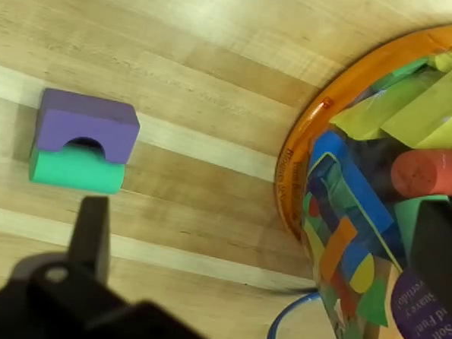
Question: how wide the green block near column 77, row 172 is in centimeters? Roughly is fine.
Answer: around 4 cm

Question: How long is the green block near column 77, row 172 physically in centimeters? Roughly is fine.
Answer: around 8 cm

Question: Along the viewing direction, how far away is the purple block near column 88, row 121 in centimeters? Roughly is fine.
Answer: around 43 cm

